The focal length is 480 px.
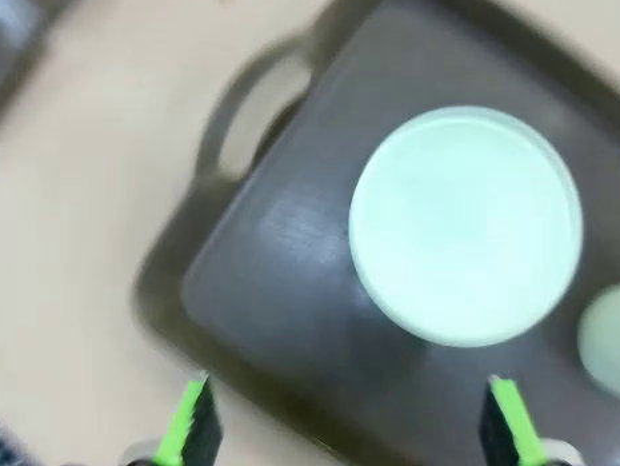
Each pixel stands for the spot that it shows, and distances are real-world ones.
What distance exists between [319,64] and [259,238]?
0.357ft

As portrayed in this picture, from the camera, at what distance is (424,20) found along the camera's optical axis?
0.921ft

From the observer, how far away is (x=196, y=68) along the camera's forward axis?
0.294 m

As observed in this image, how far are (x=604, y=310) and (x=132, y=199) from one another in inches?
11.54

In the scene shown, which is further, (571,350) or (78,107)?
(78,107)

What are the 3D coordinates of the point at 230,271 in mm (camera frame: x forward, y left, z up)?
(279, 47, -22)

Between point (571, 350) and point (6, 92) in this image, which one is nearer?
point (571, 350)

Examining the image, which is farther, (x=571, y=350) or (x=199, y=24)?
(x=199, y=24)

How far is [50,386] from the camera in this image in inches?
11.42

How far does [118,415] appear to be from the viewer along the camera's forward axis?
0.286 m

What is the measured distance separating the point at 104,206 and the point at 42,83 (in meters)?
0.111

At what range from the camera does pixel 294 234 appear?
10.91 inches

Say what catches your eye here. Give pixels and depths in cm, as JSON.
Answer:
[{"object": "mint bowl", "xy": [464, 226], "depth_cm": 23.6}]

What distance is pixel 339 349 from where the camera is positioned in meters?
0.272

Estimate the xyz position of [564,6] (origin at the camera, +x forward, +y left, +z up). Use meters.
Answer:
(0.280, -0.175, 0.162)

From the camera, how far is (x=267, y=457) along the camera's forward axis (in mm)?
278

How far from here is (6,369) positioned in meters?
0.293

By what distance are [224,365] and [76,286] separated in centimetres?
11.6
